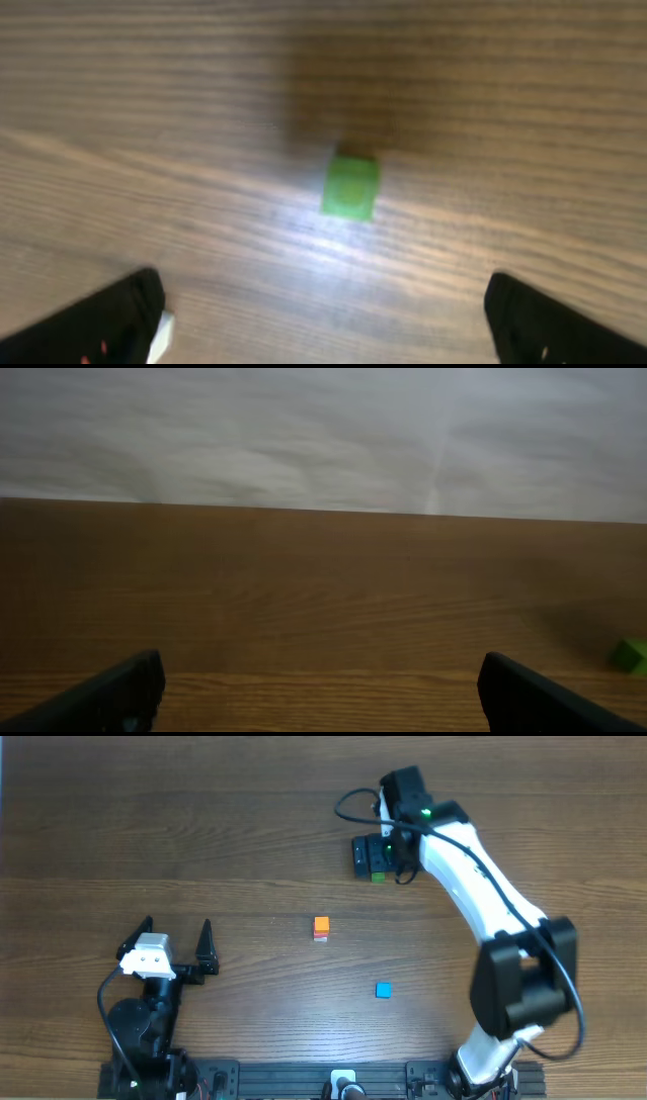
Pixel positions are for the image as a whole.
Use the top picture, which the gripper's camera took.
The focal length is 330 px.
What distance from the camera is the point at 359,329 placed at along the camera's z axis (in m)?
0.21

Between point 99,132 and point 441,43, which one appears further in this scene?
point 99,132

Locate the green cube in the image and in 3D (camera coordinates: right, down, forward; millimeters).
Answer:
(350, 187), at (14, 1, 163)

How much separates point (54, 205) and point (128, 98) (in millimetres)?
92

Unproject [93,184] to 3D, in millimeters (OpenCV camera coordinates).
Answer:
(-147, -1, 211)

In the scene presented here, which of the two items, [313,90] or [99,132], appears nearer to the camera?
[313,90]

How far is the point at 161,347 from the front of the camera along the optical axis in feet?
0.73

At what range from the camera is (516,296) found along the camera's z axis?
8.4 cm

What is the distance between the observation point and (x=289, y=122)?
18.8cm

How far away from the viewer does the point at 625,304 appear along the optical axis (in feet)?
0.61

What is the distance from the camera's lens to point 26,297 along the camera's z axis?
23.6cm

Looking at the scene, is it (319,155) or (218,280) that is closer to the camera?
(319,155)

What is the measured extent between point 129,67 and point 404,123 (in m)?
0.16

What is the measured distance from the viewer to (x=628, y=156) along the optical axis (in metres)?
0.17

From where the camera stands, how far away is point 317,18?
0.17m

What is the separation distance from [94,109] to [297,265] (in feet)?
0.52

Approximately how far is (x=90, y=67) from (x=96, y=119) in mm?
30

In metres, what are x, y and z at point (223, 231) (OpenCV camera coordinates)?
(-0.061, 0.028, 0.204)
